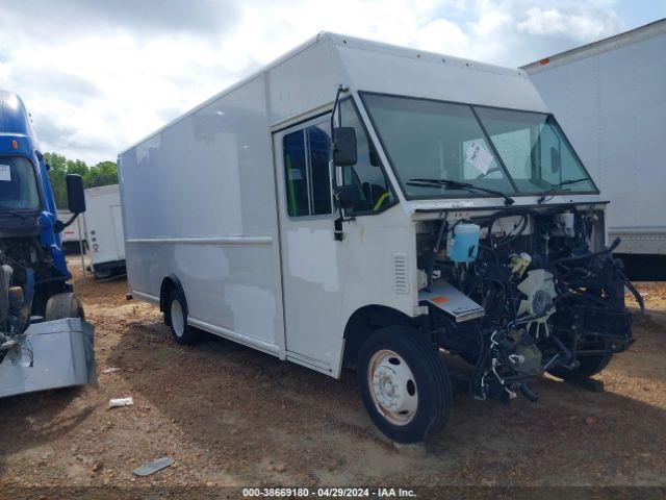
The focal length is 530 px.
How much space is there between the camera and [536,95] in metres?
5.24

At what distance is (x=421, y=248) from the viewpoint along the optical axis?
3797 millimetres

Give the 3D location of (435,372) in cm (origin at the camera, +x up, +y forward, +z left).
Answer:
(-83, 362, -70)

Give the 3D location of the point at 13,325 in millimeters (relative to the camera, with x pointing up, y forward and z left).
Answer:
(-698, 4918, 2959)

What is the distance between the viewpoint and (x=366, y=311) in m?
4.29

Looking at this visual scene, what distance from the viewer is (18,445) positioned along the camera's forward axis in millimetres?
4371

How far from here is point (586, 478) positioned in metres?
3.46

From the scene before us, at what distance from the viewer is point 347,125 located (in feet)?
13.5

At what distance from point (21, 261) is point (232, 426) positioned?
12.3 feet

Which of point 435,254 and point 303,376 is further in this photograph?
point 303,376

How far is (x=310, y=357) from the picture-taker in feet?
15.5

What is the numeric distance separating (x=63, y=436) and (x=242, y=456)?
5.49 feet

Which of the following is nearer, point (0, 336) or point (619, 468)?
point (619, 468)

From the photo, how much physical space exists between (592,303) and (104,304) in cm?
1089

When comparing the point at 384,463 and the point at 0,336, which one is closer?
the point at 384,463

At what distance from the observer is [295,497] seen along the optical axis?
3.41m

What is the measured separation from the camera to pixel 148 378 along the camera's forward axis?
598 centimetres

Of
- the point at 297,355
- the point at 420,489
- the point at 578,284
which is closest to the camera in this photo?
the point at 420,489

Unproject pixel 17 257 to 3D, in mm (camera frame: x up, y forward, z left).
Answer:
(-95, 6441, 3825)

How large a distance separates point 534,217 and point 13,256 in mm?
5890

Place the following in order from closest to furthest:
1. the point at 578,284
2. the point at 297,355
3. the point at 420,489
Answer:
the point at 420,489 → the point at 578,284 → the point at 297,355

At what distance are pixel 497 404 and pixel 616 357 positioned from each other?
2.08 m

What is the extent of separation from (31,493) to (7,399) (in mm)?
2156
